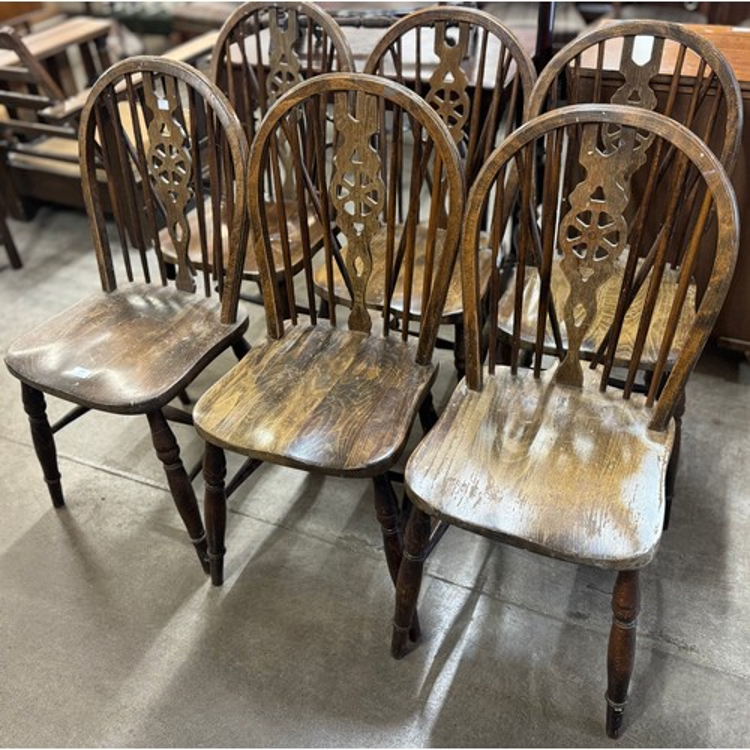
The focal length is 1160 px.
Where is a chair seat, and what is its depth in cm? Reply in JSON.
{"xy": [548, 470], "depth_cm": 174.2}
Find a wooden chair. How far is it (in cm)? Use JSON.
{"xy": [569, 411], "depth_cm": 185.0}
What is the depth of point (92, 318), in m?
2.131
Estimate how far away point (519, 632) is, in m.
2.015
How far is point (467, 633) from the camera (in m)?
2.017
